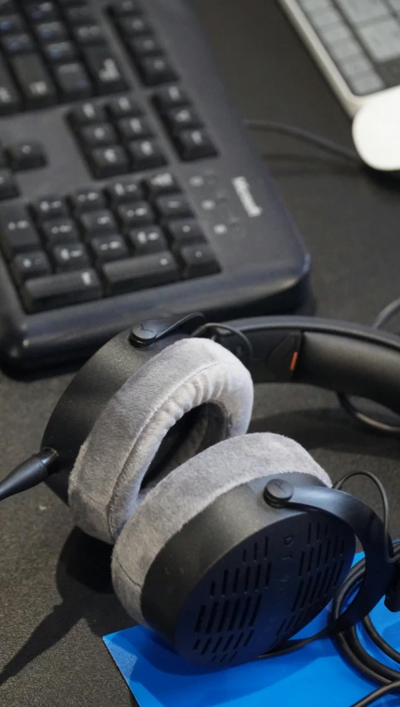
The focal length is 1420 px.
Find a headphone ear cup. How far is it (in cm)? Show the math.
Pixel: (195, 500)
Edges: (112, 568), (283, 437)
Apparent size = √((283 − 112)² + (568 − 437)²) = 215 px
Actual size ≈ 8.0 cm
Depth = focal length × actual size / apparent size = 1420 × 8.0 / 215 = 52.8 cm
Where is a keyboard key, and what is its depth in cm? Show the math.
Pixel: (61, 290)
Edges: (22, 298), (99, 283)
Apparent size = √((99 − 22)² + (298 − 283)²) = 78 px
Actual size ≈ 3.6 cm
Depth = focal length × actual size / apparent size = 1420 × 3.6 / 78 = 65.5 cm
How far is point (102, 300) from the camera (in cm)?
65.4
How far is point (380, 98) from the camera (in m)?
0.76
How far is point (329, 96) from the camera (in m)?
0.82
